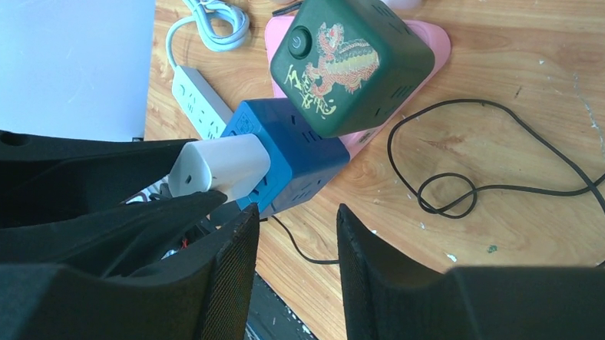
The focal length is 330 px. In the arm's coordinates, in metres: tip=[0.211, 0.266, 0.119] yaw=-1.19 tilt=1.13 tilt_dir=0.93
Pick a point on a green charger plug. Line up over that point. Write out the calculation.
Green charger plug: pixel (353, 61)
Going straight down, the gripper lands at: (417, 197)
Gap right in the image ≈ 0.022 m, ignoring height (the point only appears left of the landing spot because of the viewpoint)
Gap up in the image ≈ 0.065 m
Image right, in the arm's axes = (cos(yaw), sin(yaw)) = (cos(-1.19), sin(-1.19)) = (0.372, -0.928)
Image up, in the arm's axes = (-sin(yaw), cos(yaw)) = (0.928, 0.372)
Move = gap right * image right + gap up * image up = 0.022 * (0.372, -0.928) + 0.065 * (0.928, 0.372) = (0.069, 0.004) m
Target = tip + move = (0.211, 0.266) + (0.069, 0.004) = (0.280, 0.270) m
Distance to move = sqrt(0.069^2 + 0.004^2) = 0.069 m
Lined up to begin with (within 0.02 m)? 0.069 >= 0.02, so no
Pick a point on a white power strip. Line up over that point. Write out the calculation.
White power strip: pixel (209, 113)
Going straight down, the gripper lands at: (417, 197)
Gap right in the image ≈ -0.249 m
Gap up in the image ≈ 0.083 m
Image right, in the arm's axes = (cos(yaw), sin(yaw)) = (cos(-1.19), sin(-1.19)) = (0.372, -0.928)
Image up, in the arm's axes = (-sin(yaw), cos(yaw)) = (0.928, 0.372)
Move = gap right * image right + gap up * image up = -0.249 * (0.372, -0.928) + 0.083 * (0.928, 0.372) = (-0.016, 0.262) m
Target = tip + move = (0.211, 0.266) + (-0.016, 0.262) = (0.195, 0.528) m
Distance to move = sqrt((-0.016)^2 + 0.262^2) = 0.262 m
Lined up to begin with (within 0.02 m)? 0.262 >= 0.02, so no
